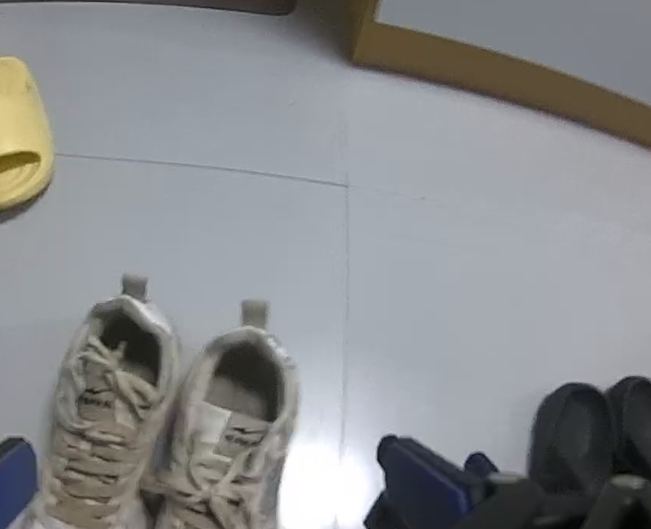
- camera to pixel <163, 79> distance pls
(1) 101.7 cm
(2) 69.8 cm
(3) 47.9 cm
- 2
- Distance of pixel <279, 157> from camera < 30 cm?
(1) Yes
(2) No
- 2
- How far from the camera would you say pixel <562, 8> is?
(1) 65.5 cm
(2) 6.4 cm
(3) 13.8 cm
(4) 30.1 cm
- 1
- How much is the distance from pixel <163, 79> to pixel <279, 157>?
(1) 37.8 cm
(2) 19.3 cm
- 2
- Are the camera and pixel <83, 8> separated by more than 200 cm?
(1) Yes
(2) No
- 2
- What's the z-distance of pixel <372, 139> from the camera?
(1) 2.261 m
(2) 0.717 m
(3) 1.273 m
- 2
